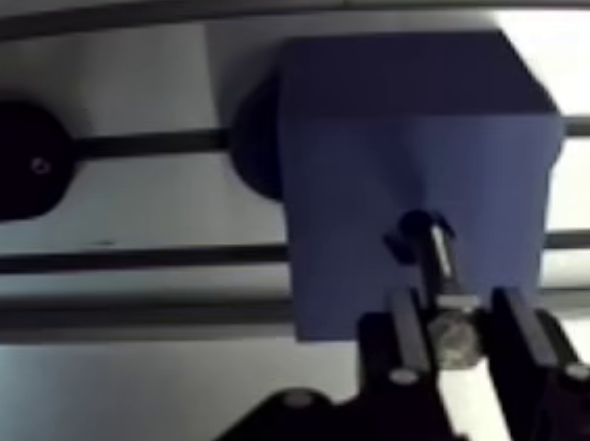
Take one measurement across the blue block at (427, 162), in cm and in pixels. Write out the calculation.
Physical span ≈ 8.1 cm
Edge pixels: (277, 200), (563, 129)
Span in the image = √((563 - 277)² + (200 - 129)²) = 295 px
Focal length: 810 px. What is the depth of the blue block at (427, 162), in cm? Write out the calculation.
Depth = focal length × physical span / span in the image = 810 × 8.1 / 295 = 22.2 cm
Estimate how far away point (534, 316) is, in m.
0.16
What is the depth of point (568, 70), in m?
0.27
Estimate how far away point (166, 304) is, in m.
0.33
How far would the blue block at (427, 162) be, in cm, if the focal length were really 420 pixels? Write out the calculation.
Depth = focal length × physical span / span in the image = 420 × 8.1 / 295 = 11.5 cm
